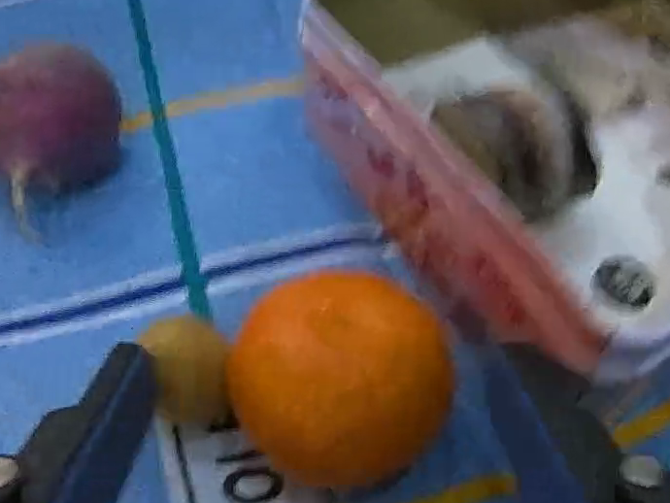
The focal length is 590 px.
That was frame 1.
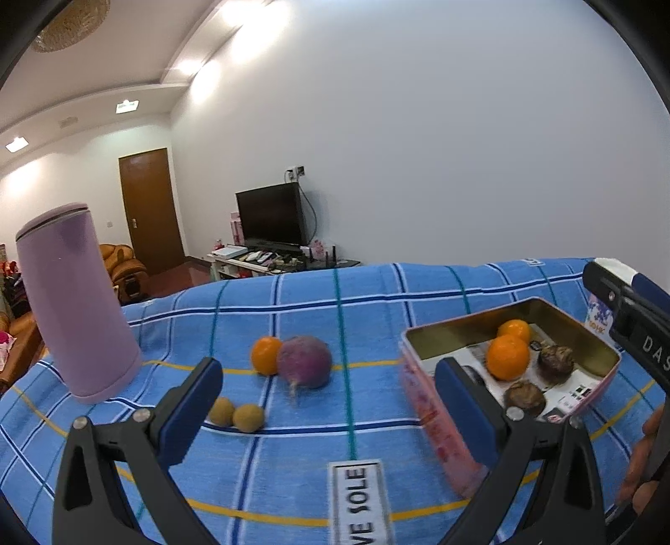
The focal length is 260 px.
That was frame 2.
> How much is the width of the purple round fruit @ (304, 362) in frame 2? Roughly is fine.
2 in
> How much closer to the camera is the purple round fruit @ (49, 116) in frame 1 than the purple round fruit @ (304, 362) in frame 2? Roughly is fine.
2 in
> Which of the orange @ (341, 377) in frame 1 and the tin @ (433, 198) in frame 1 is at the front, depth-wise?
The orange
